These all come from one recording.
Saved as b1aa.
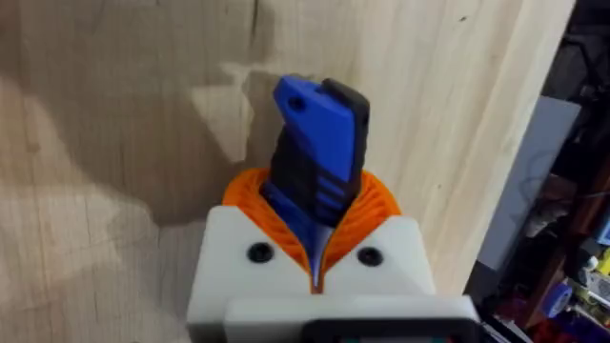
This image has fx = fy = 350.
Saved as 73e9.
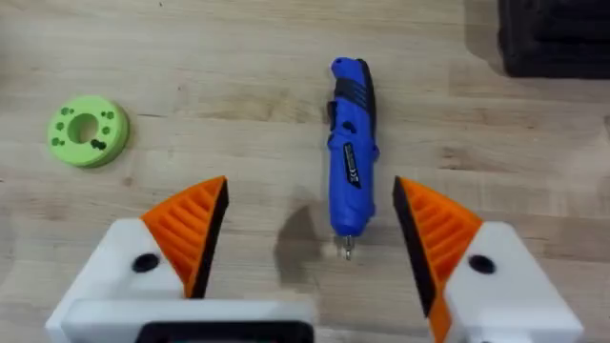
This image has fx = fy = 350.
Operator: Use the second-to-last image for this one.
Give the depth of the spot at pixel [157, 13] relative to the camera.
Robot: about 0.149m
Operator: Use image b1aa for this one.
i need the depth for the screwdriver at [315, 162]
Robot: about 0.162m
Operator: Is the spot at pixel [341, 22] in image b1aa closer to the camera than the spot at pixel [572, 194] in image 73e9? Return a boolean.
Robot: true
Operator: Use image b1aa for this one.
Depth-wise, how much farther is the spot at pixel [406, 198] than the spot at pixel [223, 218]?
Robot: about 0.155m
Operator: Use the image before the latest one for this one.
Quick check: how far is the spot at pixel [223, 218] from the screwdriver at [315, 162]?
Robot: about 0.048m
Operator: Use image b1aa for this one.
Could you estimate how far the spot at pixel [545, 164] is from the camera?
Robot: about 1.112m
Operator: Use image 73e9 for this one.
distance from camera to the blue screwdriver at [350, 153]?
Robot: about 0.370m
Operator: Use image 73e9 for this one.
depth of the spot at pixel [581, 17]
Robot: about 0.332m
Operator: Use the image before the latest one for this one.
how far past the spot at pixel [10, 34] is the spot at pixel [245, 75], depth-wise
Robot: about 0.054m
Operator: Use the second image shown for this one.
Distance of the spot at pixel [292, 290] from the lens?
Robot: about 0.382m
